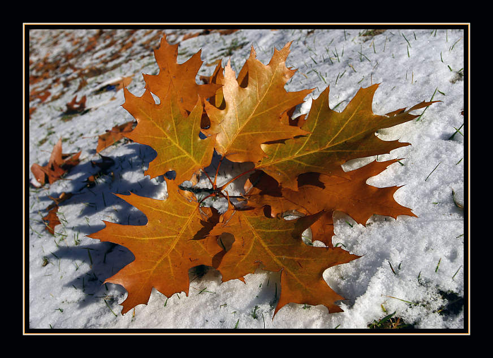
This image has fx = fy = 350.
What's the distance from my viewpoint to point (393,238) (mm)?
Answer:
303 mm, roughly.
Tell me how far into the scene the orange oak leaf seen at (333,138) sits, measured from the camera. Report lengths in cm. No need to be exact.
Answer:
Maybe 31 cm.
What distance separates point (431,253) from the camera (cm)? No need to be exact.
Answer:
Depth: 29 cm.
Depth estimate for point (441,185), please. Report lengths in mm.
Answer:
322 mm, roughly.
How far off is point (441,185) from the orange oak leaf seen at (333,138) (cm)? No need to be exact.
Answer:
They're about 11 cm apart.
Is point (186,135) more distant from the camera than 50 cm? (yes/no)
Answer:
No.
